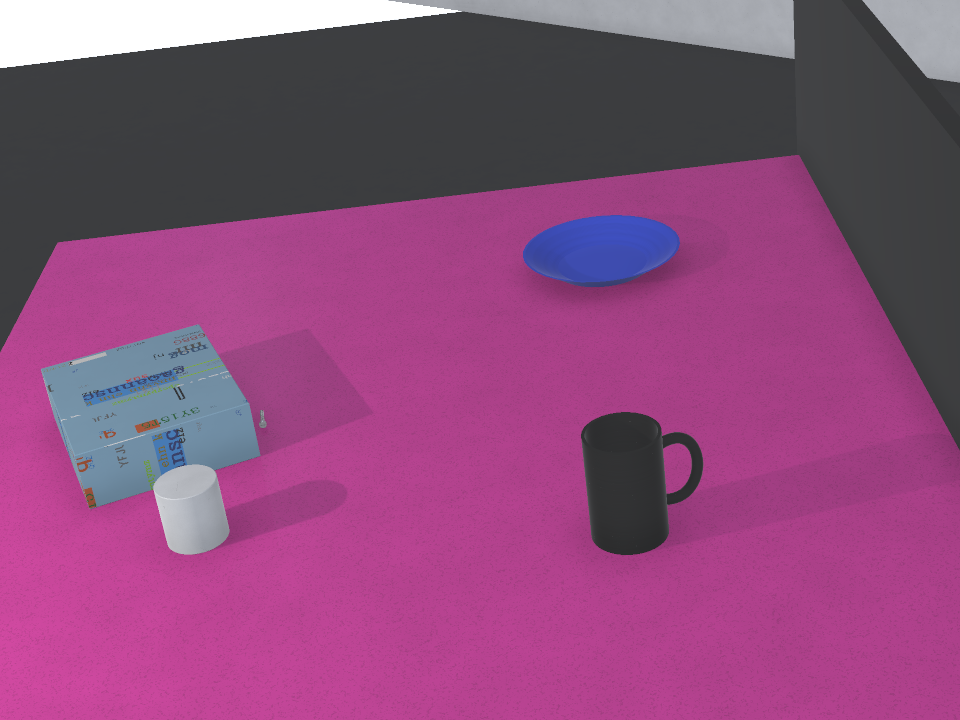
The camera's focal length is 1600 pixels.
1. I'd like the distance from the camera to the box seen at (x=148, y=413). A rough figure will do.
The box seen at (x=148, y=413) sits about 156 centimeters away.
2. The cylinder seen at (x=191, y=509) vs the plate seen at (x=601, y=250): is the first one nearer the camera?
yes
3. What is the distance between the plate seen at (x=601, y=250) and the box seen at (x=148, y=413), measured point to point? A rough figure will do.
Roughly 61 centimeters.
